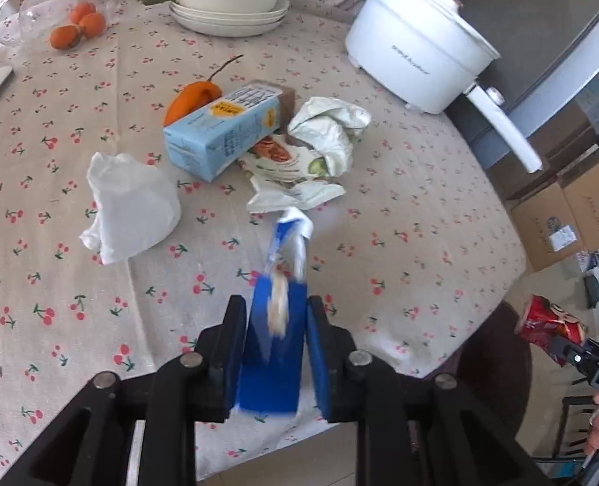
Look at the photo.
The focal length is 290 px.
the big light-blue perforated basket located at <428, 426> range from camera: Can't see any big light-blue perforated basket
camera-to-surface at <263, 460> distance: 405 millimeters
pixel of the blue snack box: <272, 350>
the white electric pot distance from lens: 312 millimeters
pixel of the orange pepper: <189, 98>
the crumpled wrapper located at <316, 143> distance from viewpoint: 240 millimeters
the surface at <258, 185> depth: 212 millimeters
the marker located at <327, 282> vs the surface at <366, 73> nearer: Marker not visible
